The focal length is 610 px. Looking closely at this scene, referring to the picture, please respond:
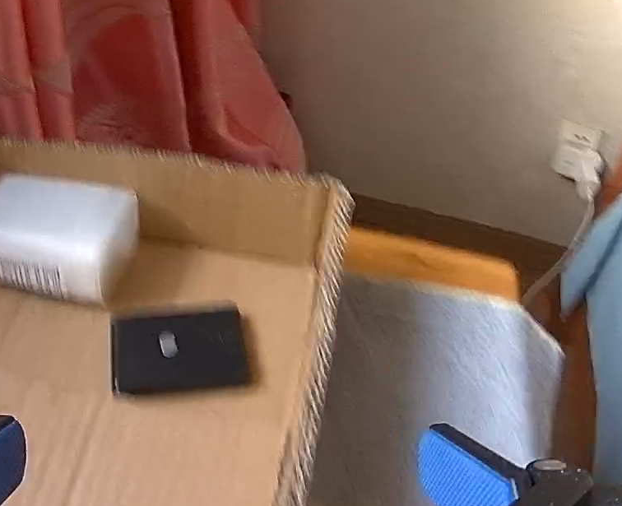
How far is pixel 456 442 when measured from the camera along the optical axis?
120 mm

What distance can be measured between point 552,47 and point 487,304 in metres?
0.74

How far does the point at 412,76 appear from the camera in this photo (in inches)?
40.12

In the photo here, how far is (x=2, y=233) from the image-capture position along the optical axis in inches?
11.67

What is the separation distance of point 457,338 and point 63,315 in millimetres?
225

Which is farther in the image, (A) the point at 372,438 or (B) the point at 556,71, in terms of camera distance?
(B) the point at 556,71

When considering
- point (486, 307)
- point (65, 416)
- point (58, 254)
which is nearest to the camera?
point (65, 416)

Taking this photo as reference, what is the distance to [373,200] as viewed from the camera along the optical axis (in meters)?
1.20

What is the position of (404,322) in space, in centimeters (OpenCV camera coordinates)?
(5.5, 4.0, 35.7)

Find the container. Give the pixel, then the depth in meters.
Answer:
(52, 239), 0.299 meters

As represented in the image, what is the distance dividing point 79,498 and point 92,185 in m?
0.17

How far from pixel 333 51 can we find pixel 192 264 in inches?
29.48

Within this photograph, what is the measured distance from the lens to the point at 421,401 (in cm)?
31.9

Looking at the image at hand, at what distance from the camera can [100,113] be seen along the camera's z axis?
70.4 centimetres

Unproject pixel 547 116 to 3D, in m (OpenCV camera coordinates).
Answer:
(0.430, -0.245, 1.026)

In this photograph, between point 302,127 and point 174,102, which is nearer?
point 174,102

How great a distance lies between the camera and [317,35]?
3.246 ft

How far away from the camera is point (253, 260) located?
1.188 ft

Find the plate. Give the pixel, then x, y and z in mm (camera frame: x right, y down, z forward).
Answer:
[181,347], at (-64, 47, 295)
